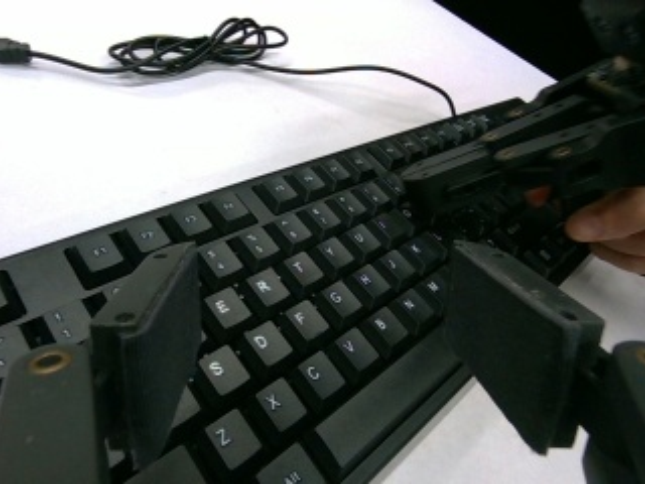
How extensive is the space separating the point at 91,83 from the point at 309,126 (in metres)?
0.135

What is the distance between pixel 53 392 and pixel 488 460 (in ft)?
0.559

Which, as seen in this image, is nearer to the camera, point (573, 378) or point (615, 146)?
point (573, 378)

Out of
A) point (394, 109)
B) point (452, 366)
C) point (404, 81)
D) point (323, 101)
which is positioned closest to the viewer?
point (452, 366)

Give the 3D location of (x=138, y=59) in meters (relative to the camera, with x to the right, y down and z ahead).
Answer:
(-0.114, -0.112, 0.260)

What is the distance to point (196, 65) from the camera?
0.949ft

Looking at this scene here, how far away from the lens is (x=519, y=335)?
0.082 meters

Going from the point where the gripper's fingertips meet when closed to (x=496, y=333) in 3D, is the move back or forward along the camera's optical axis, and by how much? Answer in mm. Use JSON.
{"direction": "back", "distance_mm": 25}

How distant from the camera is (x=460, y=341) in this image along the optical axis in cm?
10.4

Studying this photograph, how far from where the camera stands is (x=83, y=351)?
0.067 metres

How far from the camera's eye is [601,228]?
0.683 feet

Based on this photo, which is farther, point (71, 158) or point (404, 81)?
point (404, 81)

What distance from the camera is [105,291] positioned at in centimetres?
14.3

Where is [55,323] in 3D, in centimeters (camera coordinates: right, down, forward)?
(-8.3, 2.5, 13.0)

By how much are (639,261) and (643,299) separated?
74 millimetres

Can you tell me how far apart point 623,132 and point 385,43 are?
30.1cm

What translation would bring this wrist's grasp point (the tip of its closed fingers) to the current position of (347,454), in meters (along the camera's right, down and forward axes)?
(0.007, 0.060, 0.026)

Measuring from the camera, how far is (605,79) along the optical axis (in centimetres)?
21.8

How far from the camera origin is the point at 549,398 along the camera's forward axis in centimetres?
7.5

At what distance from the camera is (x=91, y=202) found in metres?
0.191

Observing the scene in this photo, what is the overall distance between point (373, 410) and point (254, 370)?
1.72 inches

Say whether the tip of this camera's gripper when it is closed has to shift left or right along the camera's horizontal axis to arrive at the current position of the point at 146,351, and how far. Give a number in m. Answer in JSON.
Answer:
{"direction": "left", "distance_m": 0.029}

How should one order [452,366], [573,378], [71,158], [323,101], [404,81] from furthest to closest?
1. [404,81]
2. [323,101]
3. [71,158]
4. [452,366]
5. [573,378]

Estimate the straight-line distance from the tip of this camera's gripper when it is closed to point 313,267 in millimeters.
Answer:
68

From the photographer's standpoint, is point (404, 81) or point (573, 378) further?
point (404, 81)

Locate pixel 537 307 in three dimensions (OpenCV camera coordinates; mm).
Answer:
(37, 11, 78)

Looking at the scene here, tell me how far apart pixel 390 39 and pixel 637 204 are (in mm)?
318
